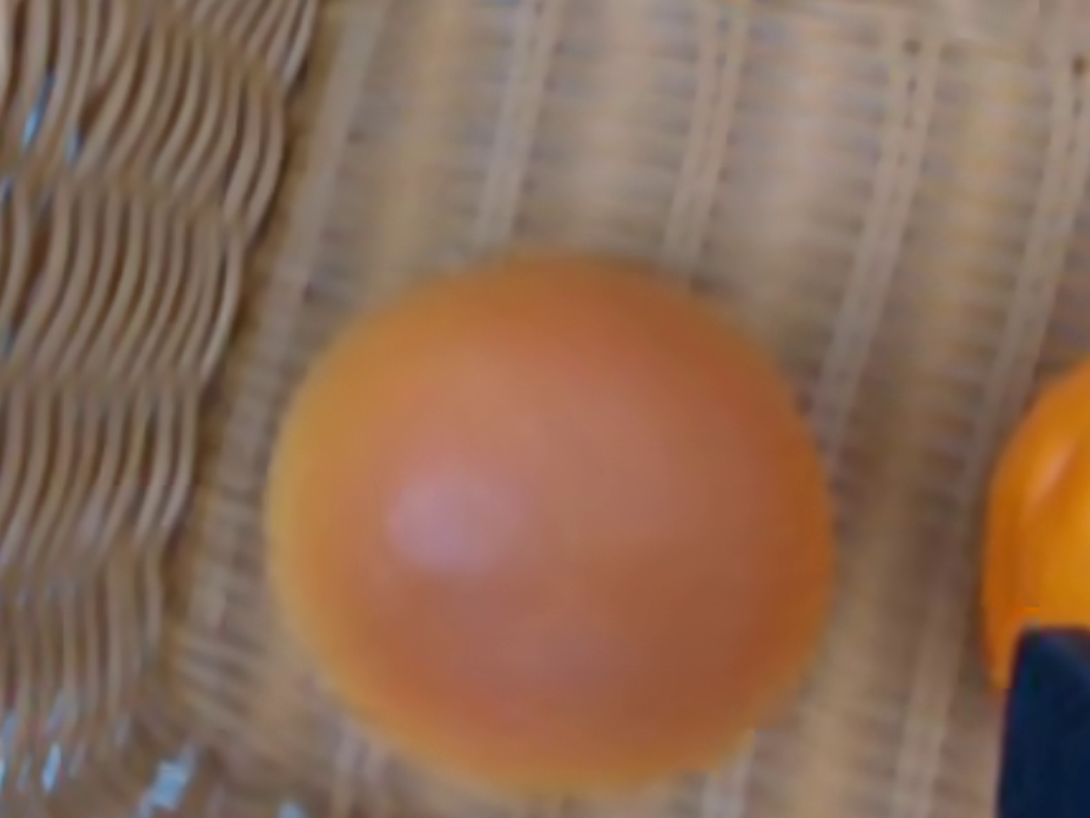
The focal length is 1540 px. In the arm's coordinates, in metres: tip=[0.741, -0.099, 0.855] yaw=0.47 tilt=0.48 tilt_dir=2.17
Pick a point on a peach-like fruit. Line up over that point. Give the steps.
Peach-like fruit: pixel (550, 524)
Where the gripper would land: (432, 622)
Gap right in the picture ≈ 0.013 m
Gap up in the picture ≈ 0.012 m
Picture right, in the arm's axes = (cos(yaw), sin(yaw)) = (cos(0.47), sin(0.47)) = (0.892, 0.453)
Picture up, in the arm's axes = (-sin(yaw), cos(yaw)) = (-0.453, 0.892)
Move = gap right * picture right + gap up * picture up = 0.013 * (0.892, 0.453) + 0.012 * (-0.453, 0.892) = (0.006, 0.017) m
New position = tip + move = (0.741, -0.099) + (0.006, 0.017) = (0.747, -0.082) m
Length of the move = sqrt(0.006^2 + 0.017^2) = 0.018 m
Lined up before moving (within 0.02 m)? 0.018 < 0.02, so yes
